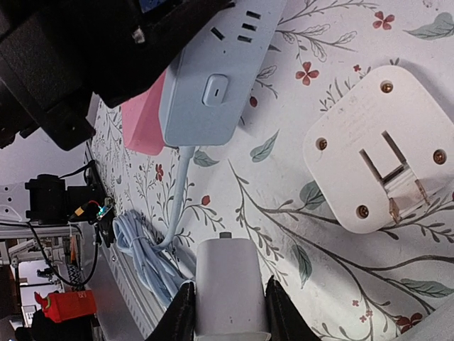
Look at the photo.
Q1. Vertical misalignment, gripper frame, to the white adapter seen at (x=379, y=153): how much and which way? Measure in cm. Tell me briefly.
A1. 5.7 cm up in the tool frame.

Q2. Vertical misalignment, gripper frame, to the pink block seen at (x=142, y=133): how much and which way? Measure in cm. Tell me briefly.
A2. 3.5 cm up in the tool frame.

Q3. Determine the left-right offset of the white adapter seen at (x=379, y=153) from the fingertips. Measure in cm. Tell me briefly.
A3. About 6.0 cm right.

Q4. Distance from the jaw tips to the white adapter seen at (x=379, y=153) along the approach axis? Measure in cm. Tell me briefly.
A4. Estimated 1.7 cm.

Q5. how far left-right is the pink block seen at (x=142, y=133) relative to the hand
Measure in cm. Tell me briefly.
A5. I'd say 6.8 cm left.

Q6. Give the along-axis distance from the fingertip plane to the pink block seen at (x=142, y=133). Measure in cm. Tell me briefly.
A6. 11.5 cm ahead.

